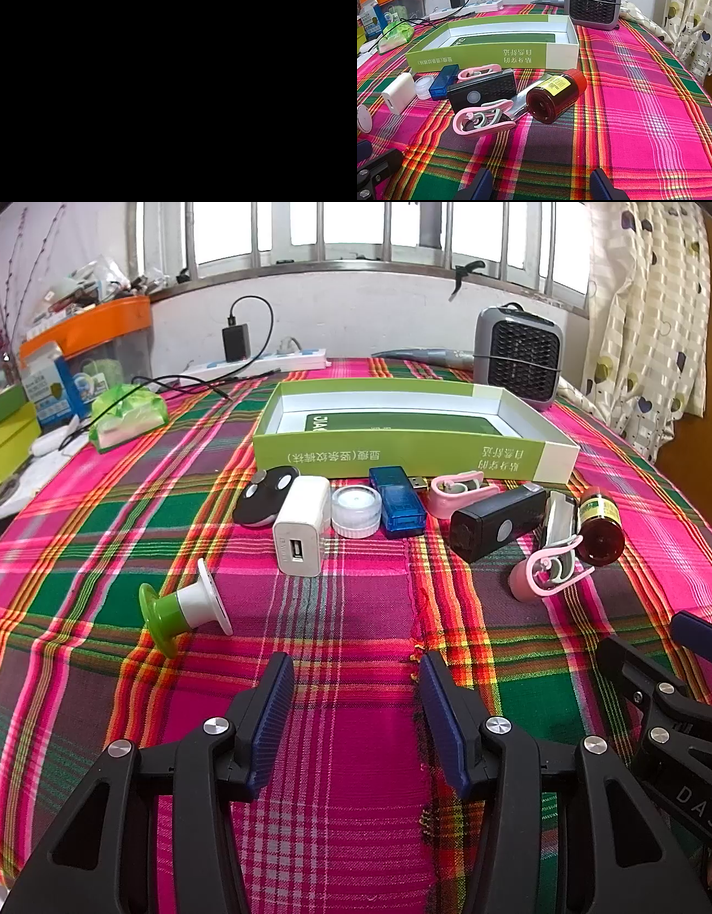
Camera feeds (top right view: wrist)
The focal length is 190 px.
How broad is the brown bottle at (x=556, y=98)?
2.9cm
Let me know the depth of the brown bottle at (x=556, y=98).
14.0cm
